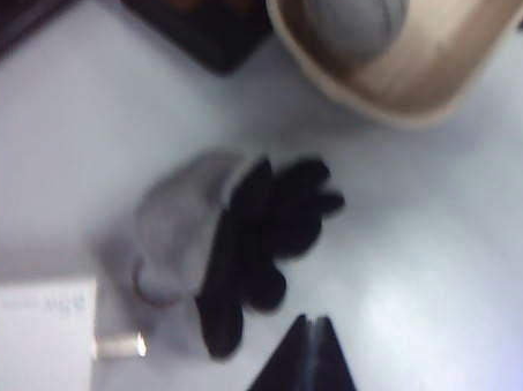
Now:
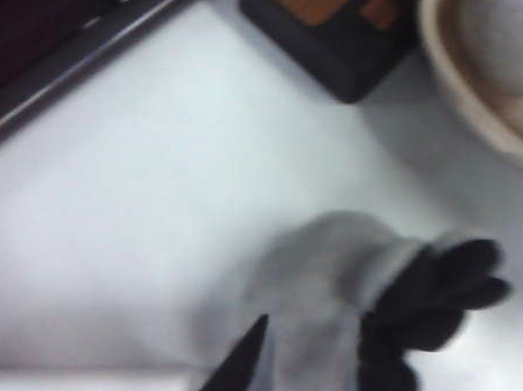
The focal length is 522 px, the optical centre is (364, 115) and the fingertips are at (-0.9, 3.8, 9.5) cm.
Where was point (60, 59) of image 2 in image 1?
out of view
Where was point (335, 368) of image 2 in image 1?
[201, 246]
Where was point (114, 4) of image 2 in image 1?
[12, 1]
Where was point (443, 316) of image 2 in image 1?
[298, 224]
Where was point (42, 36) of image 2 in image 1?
out of view
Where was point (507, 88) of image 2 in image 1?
[343, 55]
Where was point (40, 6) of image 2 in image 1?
out of view
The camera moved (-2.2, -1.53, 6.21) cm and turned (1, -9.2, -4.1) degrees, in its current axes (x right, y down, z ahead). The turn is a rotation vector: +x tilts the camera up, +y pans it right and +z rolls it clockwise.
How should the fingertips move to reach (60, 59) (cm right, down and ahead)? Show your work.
Match in image 1: out of view, so can't triangulate
Depth ~ 18.3 cm
Right of the camera ~ -10.5 cm
Down from the camera ~ -2.0 cm
From the fingertips = (right, down, depth) - fingertips = (-10.5, -2.0, 18.3) - (-0.9, 3.8, 9.5) = (-9.6, -5.8, 8.8) cm
Between the fingers? no
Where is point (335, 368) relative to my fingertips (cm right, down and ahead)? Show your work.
Match in image 1: (201, 246)
Lens distortion: small
Corrected for the turn = (201, 246) rotated by (-1, 9.2, 4.1) degrees = (280, 242)
Parallax in y = 242 - 368 = -126 px
Pixels from centre = 242 - 115 = 127 px
Depth = (focal length * move down - pixels from centre * move ahead) / parallax = (522 * (-1.53) - 127 * 6.21) / (-126) = (-798.66 - 788.67) / (-126) = -1587.33 / (-126) = 12.6 cm
Right of the camera = (x - centre x) * depth / focal length = (335 - 364) * 12.6 / 522 = -0.7 cm
Down from the camera = (y - centre y) * depth / focal length = (368 - 115) * 12.6 / 522 = 6.1 cm
From the fingertips = (right, down, depth) - fingertips = (-0.7, 6.1, 12.6) - (-0.9, 3.8, 9.5) = (0.2, 2.3, 3.1) cm
Between the fingers? no
